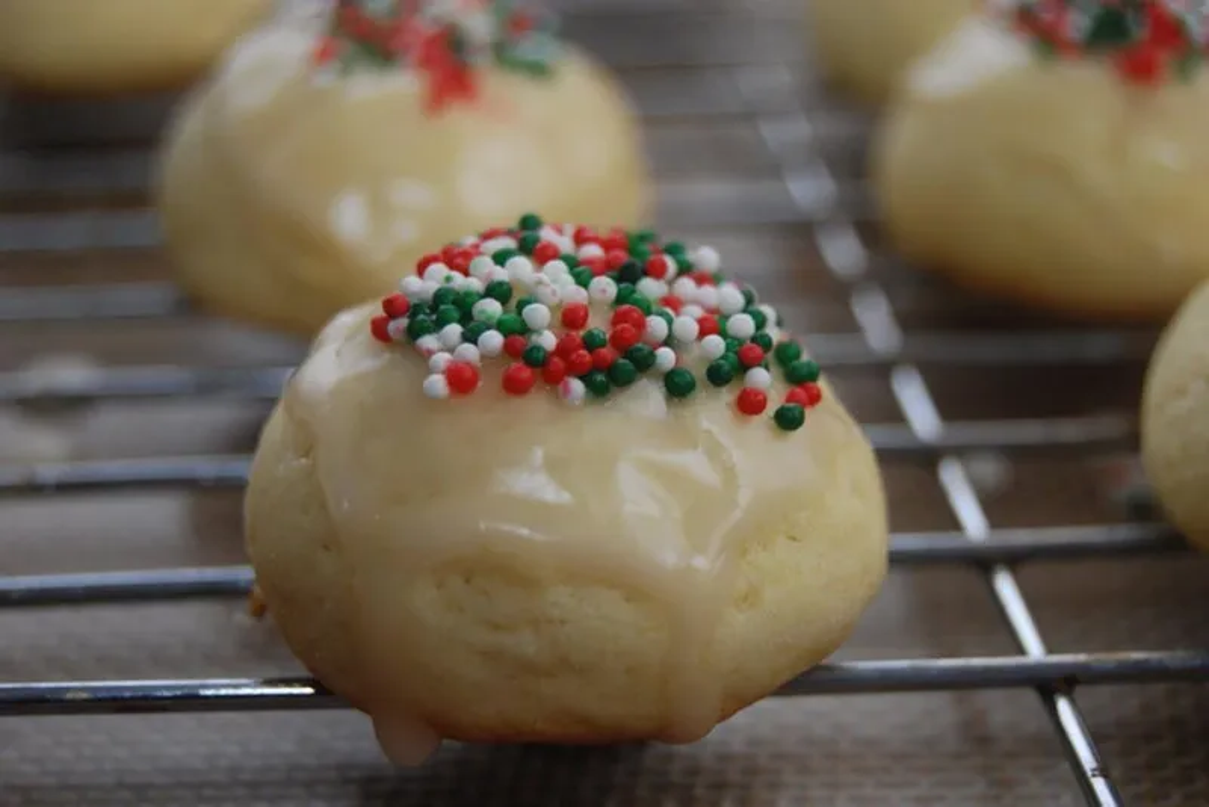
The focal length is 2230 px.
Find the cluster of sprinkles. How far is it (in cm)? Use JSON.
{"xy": [594, 321], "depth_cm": 15.7}
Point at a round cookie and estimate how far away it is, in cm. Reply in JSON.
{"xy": [562, 497], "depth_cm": 14.8}
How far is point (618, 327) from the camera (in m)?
0.154
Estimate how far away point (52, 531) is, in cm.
19.3
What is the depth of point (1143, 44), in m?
0.206
